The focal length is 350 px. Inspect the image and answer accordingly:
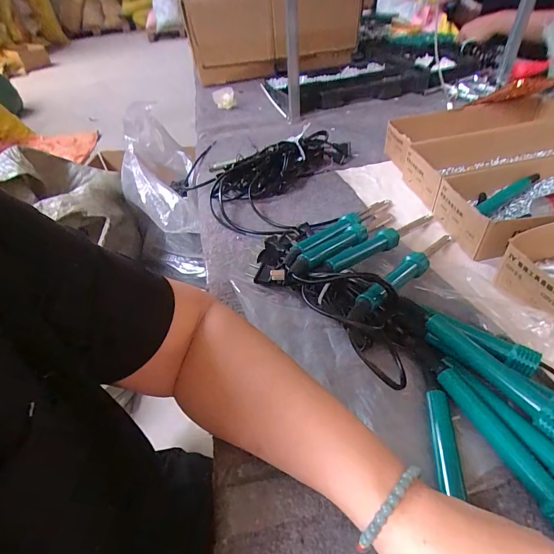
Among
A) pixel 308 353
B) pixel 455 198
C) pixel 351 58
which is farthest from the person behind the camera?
pixel 351 58

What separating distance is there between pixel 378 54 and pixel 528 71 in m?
0.433

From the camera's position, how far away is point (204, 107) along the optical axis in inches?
35.91

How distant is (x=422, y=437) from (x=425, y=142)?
0.441 metres

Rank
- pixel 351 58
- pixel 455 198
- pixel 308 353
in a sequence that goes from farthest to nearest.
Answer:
pixel 351 58 > pixel 455 198 > pixel 308 353

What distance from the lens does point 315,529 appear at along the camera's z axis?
0.232m

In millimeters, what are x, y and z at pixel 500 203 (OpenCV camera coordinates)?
(280, -92, 435)

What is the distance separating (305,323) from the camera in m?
0.362

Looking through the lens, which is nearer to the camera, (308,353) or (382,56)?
(308,353)

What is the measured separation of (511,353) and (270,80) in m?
0.982

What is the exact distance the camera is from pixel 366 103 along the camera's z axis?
81.6cm

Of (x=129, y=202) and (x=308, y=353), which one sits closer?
(x=308, y=353)

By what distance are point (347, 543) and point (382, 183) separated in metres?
0.485

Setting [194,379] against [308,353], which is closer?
[194,379]

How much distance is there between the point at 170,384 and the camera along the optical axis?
0.291 metres

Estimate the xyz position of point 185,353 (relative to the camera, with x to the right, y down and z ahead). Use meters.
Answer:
(-0.073, 0.062, 0.278)

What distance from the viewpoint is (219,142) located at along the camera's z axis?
30.00 inches

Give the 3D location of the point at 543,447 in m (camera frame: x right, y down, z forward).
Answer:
(0.184, 0.118, 0.240)

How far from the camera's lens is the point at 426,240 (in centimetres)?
45.1

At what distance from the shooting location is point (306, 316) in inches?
14.55

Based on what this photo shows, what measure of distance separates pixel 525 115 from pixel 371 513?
27.71 inches

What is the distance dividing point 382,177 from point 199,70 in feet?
2.931

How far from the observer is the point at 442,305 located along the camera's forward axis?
0.337m
